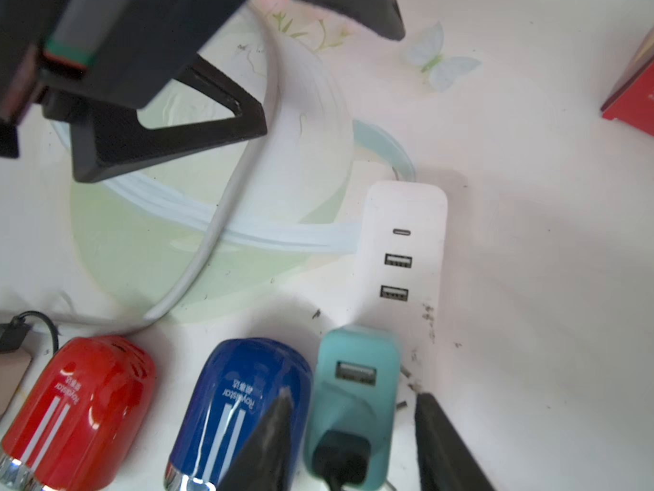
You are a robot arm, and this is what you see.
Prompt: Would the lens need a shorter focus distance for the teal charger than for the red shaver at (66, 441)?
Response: yes

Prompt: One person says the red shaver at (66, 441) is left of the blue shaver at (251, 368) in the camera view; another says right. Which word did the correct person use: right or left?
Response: left

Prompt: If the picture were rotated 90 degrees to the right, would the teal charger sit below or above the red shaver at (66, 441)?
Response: below

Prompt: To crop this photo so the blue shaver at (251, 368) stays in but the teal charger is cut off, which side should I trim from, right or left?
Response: right

